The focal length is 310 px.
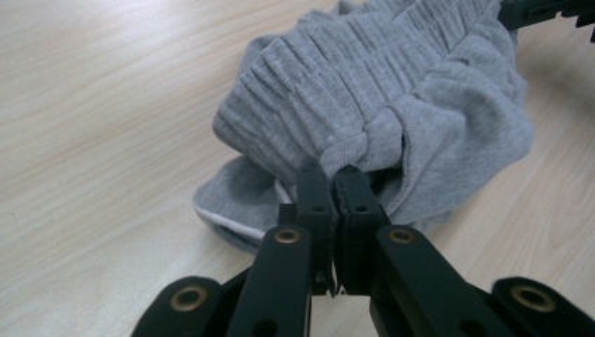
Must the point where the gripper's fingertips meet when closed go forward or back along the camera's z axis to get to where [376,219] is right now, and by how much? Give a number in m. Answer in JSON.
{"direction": "back", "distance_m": 0.035}

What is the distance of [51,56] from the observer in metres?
0.21

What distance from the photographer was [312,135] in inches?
4.31

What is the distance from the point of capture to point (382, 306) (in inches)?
2.91

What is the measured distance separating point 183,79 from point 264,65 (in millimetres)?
135

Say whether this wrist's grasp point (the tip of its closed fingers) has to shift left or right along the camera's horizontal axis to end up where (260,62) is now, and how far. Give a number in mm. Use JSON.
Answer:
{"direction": "left", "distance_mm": 23}

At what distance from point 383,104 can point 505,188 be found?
0.586ft

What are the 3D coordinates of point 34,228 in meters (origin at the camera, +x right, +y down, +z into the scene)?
(-0.140, 0.031, 0.160)

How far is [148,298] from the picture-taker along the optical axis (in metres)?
0.16

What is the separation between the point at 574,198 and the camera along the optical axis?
0.797 ft

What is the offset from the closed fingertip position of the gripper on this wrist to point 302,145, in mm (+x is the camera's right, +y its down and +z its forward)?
(-8, -16, 1)

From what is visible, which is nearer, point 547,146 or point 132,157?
point 132,157

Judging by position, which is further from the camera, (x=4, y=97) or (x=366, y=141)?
(x=4, y=97)

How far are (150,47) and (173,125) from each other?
0.240 feet

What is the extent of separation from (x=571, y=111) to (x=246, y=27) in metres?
0.32

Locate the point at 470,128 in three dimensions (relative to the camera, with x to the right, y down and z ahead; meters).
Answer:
(0.073, -0.017, 0.128)

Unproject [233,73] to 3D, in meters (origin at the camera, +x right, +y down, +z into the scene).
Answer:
(-0.049, -0.073, 0.232)

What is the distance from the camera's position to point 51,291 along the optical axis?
0.15 metres

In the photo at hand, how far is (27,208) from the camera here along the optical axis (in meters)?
0.16

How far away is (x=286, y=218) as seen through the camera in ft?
0.29

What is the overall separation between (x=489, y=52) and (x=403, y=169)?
0.09 m

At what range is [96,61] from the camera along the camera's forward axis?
0.21 meters

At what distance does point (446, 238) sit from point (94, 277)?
0.21 m

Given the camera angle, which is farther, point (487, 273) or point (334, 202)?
point (487, 273)

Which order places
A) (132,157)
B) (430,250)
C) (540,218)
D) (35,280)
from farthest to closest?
(540,218)
(132,157)
(35,280)
(430,250)

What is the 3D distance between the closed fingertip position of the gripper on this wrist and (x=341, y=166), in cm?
1.1

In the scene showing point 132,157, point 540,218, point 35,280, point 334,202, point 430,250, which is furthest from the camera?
point 540,218
